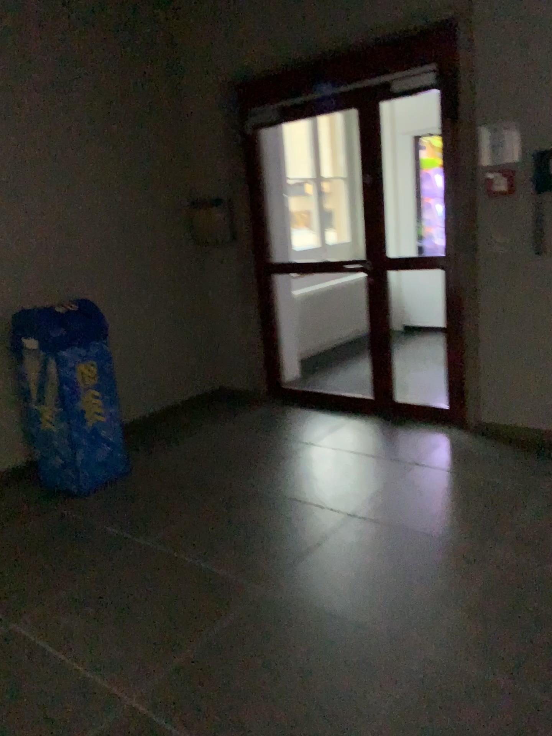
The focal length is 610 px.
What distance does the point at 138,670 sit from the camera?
2080mm

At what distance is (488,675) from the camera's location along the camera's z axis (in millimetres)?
1898

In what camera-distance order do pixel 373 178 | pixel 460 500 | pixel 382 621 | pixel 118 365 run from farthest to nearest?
pixel 118 365 → pixel 373 178 → pixel 460 500 → pixel 382 621

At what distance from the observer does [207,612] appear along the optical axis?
7.72 ft

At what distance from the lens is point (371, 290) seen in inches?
162

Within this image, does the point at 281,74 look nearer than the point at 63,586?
No

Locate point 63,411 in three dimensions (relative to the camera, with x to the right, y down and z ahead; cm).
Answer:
(-117, 28, 337)

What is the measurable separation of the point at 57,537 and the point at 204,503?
0.75 m

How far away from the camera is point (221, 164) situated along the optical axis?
15.5ft

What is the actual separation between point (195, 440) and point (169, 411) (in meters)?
0.69

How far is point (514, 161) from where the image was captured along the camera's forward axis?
332 centimetres

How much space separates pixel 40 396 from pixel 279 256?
203 cm

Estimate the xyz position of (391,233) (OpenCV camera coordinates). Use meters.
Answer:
(0.82, -0.89, 4.28)

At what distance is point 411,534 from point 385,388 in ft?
5.21

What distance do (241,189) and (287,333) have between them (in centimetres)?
119

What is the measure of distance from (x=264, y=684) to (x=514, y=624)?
0.89 meters

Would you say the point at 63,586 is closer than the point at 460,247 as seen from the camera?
Yes

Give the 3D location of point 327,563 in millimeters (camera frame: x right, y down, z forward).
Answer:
(226, 866, 2598)

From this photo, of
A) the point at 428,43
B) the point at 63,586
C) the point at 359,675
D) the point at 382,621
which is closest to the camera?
the point at 359,675

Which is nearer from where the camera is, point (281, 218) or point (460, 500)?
point (460, 500)

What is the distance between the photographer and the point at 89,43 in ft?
13.2

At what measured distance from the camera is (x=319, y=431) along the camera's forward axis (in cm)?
422

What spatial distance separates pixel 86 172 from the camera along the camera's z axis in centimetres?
407
